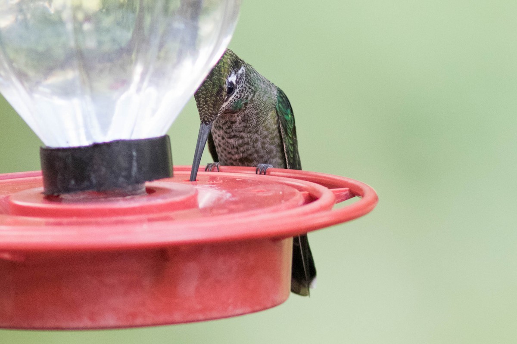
I'd like to know the width of the hummingbird located at (251, 136). Measure in centimetres.
Answer:
4.5
Let me know the depth of the hummingbird located at (251, 136). Measure in centimetres.
Answer:
36.4
